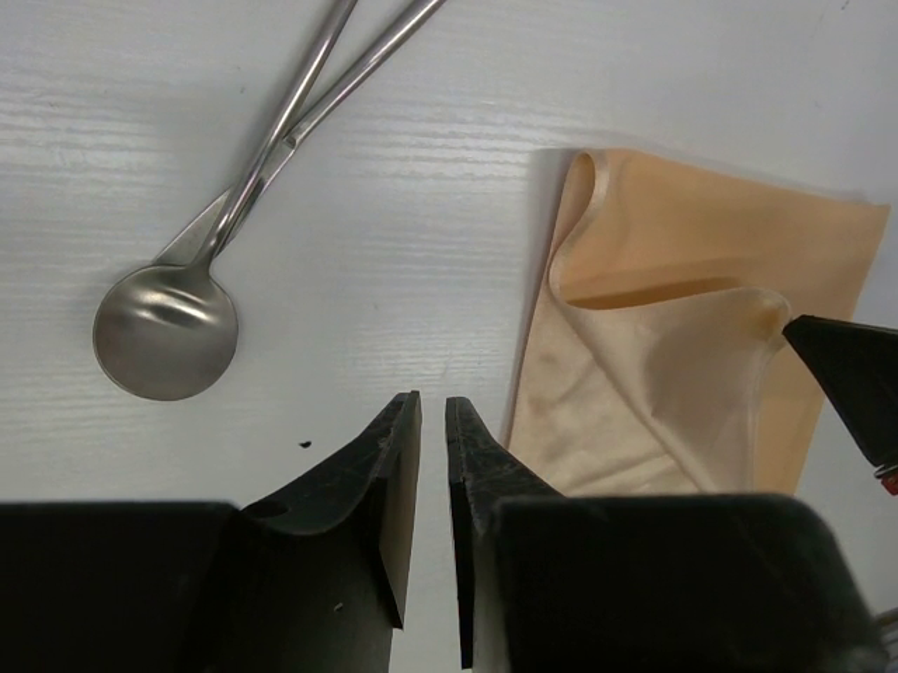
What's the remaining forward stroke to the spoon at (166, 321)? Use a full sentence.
The gripper's remaining advance to be level with the spoon at (166, 321) is 0.054 m.
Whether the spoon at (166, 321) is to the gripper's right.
No.
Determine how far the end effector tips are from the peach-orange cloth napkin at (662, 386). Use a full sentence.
The straight-line distance between the gripper tips and the peach-orange cloth napkin is 0.210 m.
